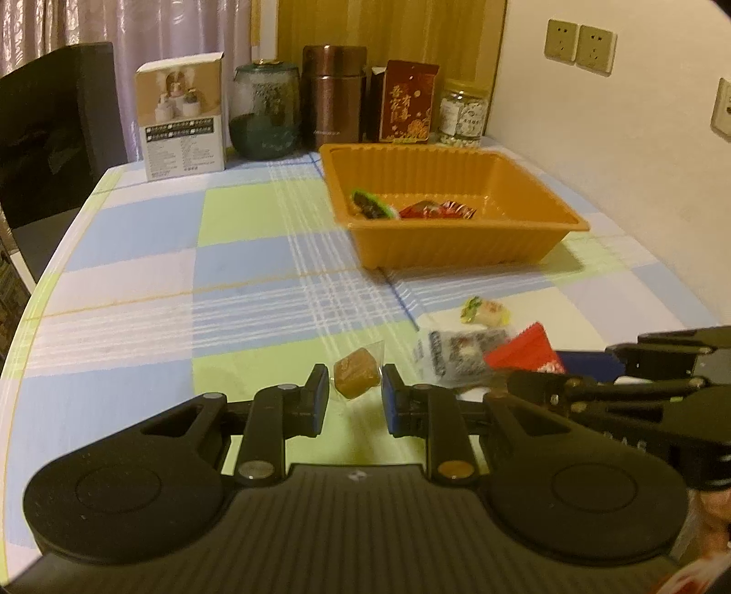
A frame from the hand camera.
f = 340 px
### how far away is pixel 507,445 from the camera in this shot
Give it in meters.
Roughly 0.069 m

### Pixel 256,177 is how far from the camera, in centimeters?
Roughly 46.7 cm

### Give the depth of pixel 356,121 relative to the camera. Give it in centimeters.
Roughly 54.7 cm

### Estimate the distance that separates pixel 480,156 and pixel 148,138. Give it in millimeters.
Roughly 486 mm

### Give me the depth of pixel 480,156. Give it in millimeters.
Roughly 433 mm

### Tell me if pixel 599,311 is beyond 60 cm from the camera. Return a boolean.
False

